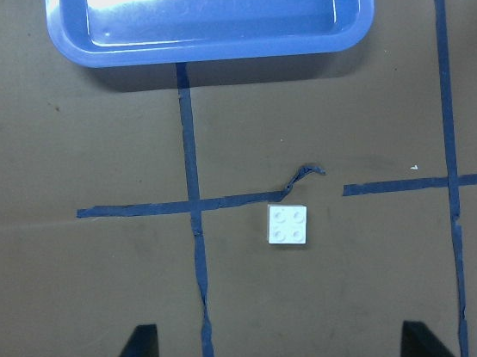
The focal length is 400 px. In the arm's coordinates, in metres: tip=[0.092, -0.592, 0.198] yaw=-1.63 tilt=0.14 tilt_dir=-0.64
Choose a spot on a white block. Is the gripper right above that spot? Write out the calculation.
White block: pixel (287, 220)
Going straight down, the gripper lands at: (245, 258)
Offset right in the image ≈ 0.035 m
Offset up in the image ≈ 0.034 m
Image right, in the arm's axes = (cos(yaw), sin(yaw)) = (cos(-1.63), sin(-1.63)) = (-0.059, -0.998)
Image up, in the arm's axes = (-sin(yaw), cos(yaw)) = (0.998, -0.059)
Move = offset right × image right + offset up × image up = 0.035 × (-0.059, -0.998) + 0.034 × (0.998, -0.059) = (0.032, -0.037) m
Target = tip + move = (0.092, -0.592) + (0.032, -0.037) = (0.124, -0.629) m
Distance to move = √(0.032² + (-0.037)²) = 0.049 m
Lined up (within 0.02 m)? 0.049 ≥ 0.02, so no
